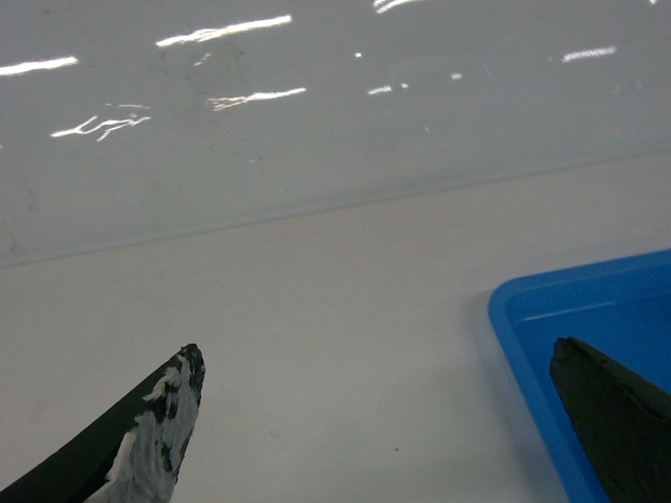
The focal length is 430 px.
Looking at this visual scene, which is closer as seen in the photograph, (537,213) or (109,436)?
(109,436)

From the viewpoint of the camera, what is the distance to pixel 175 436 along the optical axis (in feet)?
0.28

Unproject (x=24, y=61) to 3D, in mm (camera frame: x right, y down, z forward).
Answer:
(-315, -198, 415)

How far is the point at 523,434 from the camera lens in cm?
29.3

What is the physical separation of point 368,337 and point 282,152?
0.23 meters

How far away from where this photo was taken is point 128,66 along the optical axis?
42.3 centimetres

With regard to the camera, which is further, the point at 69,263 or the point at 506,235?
the point at 69,263

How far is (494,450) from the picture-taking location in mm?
290

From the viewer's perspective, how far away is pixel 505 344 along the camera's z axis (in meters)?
0.31

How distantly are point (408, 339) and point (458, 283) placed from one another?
7.5cm

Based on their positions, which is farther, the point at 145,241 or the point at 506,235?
the point at 145,241

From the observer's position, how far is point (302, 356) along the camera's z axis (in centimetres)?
36.1

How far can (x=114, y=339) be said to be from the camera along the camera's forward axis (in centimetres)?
40.2

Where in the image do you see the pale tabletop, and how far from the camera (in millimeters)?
(315, 283), 416 millimeters

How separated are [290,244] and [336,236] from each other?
0.161 ft

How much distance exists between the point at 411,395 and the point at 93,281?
360 mm

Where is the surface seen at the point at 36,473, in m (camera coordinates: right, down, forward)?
(-0.046, 0.031, 0.063)

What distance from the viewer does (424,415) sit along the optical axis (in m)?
0.31
